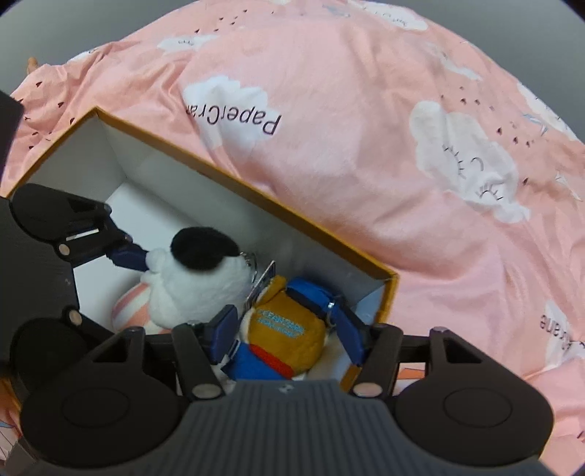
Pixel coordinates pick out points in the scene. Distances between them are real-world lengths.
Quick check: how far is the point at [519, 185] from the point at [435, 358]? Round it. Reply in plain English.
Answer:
The distance from the point at [519, 185] to the point at [435, 358] is 40 cm.
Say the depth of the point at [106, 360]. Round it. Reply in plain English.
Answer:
From the look of it, the point at [106, 360] is 6 cm from the camera.
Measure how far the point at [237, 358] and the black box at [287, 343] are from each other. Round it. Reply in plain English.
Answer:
I can't tell, because I don't see any black box.
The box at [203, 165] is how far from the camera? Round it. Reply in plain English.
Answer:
The picture puts the box at [203, 165] at a depth of 17 cm.
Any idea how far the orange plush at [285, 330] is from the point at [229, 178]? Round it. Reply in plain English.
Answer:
The distance of the orange plush at [285, 330] from the point at [229, 178] is about 11 cm.
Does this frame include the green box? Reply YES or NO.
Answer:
NO.
